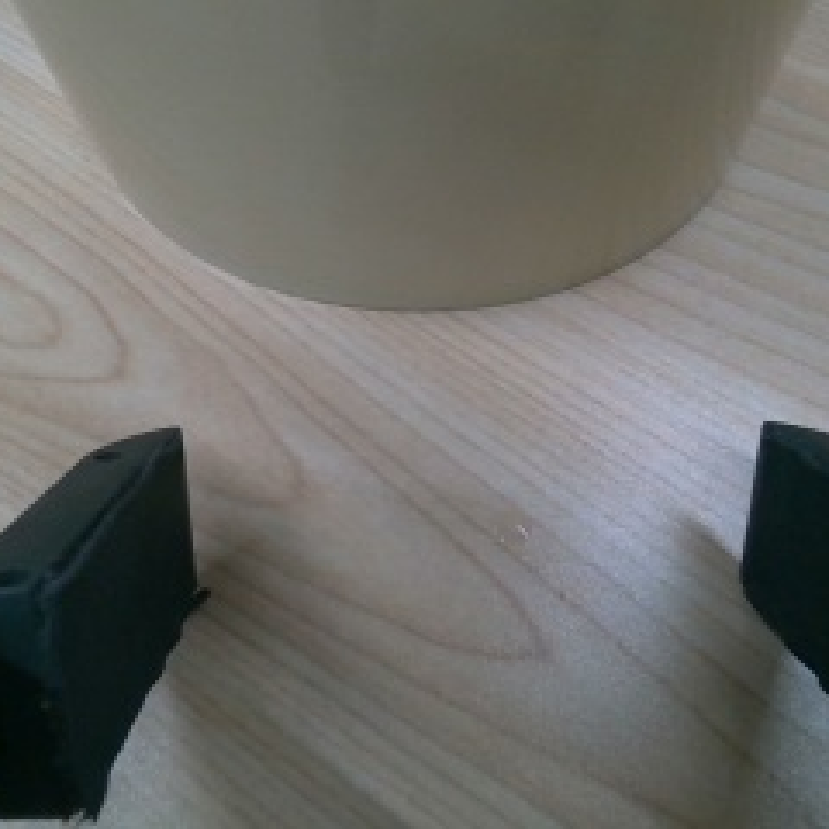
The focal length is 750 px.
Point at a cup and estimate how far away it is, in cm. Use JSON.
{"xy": [395, 153], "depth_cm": 9.6}
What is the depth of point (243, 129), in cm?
9.7
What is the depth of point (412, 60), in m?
0.084
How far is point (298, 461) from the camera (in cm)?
11.1
